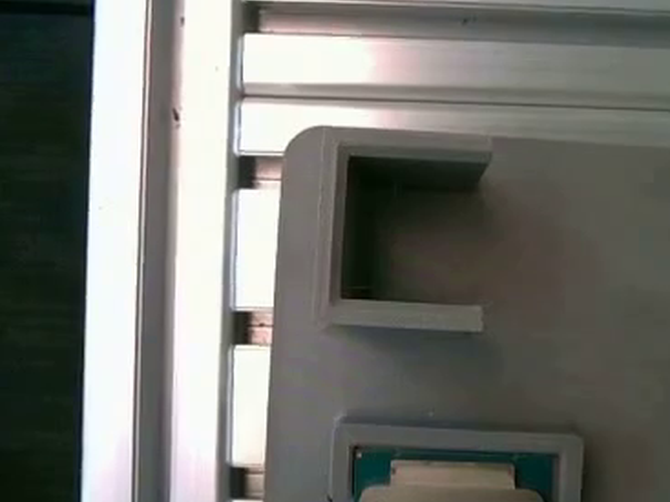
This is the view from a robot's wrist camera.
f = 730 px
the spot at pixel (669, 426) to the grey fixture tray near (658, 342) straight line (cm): 2.1
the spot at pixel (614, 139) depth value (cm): 18.2
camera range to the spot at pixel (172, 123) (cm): 19.6
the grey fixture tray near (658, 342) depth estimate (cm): 17.1
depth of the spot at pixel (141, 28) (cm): 19.4
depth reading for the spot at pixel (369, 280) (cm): 17.9
